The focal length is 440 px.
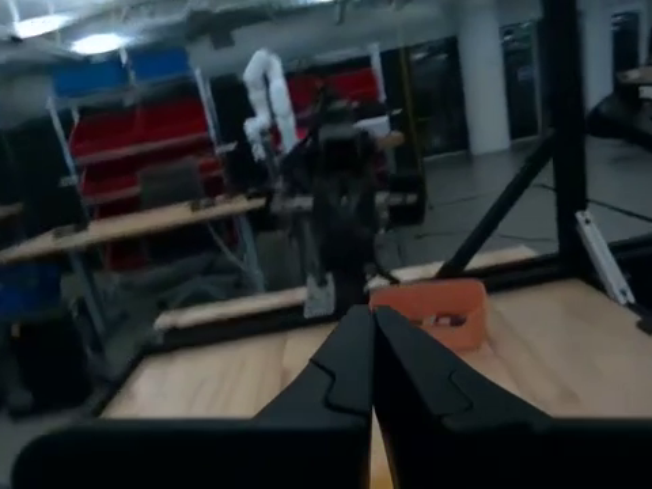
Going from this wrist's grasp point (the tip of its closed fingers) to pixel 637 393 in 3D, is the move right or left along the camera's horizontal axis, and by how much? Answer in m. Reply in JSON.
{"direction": "right", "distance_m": 0.299}

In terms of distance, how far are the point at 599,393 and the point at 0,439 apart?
8.712 ft

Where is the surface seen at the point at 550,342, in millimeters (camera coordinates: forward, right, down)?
(541, 279, 122)

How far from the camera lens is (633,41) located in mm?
4434

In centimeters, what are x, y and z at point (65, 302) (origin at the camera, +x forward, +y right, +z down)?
(230.7, -137.3, 30.5)

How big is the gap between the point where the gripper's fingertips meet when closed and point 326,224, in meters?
0.385

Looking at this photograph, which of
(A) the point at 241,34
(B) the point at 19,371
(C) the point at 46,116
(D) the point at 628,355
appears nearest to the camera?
(D) the point at 628,355

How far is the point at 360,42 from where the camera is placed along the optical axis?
447.3 centimetres

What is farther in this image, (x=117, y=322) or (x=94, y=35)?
(x=94, y=35)

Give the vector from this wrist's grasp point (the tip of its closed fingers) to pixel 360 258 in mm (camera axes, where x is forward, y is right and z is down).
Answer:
(589, 44, 3)

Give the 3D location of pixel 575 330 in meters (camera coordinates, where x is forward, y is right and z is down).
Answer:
(0.556, 0.319, 0.110)

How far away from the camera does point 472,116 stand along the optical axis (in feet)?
15.690

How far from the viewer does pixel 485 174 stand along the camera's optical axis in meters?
4.832

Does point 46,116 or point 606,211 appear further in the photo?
point 46,116

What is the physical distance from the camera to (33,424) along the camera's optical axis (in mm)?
2210

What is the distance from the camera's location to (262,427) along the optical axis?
0.113 feet

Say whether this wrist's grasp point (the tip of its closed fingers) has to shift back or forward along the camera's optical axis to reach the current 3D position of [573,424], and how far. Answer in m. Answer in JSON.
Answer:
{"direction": "back", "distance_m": 0.075}

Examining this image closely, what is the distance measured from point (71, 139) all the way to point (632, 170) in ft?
16.885

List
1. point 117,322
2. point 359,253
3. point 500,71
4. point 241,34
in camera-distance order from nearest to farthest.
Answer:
1. point 359,253
2. point 117,322
3. point 241,34
4. point 500,71

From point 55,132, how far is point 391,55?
320.1 centimetres

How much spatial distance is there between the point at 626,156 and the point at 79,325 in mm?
5485

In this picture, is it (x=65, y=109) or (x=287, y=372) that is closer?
(x=287, y=372)

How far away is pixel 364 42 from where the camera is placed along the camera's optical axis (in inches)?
176.74

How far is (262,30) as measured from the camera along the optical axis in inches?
167.19

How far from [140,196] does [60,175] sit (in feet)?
3.099

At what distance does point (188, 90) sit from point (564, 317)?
3.637 metres

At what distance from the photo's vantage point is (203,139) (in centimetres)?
358.1
